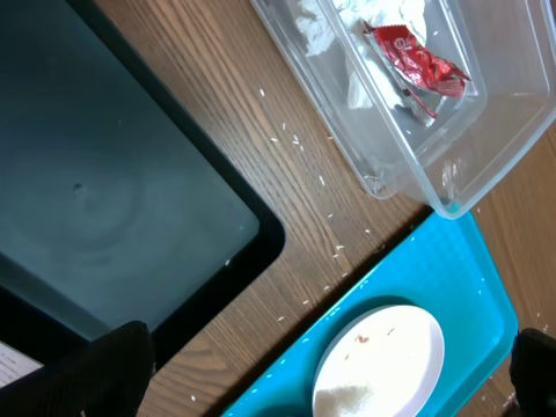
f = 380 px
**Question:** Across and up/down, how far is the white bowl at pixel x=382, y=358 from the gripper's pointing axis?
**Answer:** It's 2.3 in right and 11.4 in down in the gripper's frame.

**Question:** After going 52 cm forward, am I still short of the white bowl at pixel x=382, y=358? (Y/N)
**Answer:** N

